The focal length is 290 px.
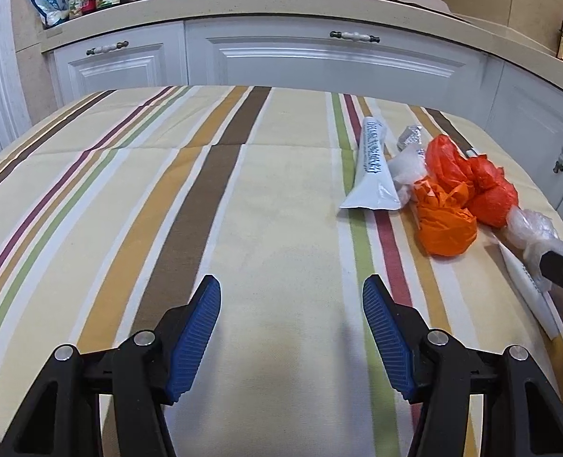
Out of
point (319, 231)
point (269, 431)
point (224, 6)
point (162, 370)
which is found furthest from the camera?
point (224, 6)

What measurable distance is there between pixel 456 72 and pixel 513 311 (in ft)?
2.389

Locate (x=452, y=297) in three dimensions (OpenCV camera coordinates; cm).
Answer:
(10.6, 4.5, 15.6)

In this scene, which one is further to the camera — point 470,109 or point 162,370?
point 470,109

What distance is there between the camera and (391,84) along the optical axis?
0.632m

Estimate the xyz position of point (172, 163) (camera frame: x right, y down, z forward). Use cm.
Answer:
(-10.3, -6.0, 25.7)

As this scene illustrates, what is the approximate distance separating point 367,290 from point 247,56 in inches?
25.01

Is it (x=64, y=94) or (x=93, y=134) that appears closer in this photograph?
(x=93, y=134)

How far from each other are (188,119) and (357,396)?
1.108ft

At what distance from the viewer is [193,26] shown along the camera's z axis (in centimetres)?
51.7

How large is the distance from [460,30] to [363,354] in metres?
0.774

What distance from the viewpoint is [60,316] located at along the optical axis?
13.6 cm

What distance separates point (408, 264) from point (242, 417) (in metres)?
0.135

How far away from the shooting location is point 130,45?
51.7 centimetres

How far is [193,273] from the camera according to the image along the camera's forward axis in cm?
16.9

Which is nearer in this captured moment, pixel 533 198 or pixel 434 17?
pixel 533 198

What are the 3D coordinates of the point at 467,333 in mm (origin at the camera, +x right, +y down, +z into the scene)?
(106, 63, 137)

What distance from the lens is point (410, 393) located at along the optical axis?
0.210 ft

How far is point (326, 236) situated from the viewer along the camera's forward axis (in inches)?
7.65

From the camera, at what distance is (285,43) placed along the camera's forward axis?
0.565 metres

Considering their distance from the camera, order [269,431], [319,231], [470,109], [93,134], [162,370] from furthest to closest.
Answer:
[470,109] → [93,134] → [319,231] → [269,431] → [162,370]

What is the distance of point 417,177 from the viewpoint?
19.8cm

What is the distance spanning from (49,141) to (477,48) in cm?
94.6
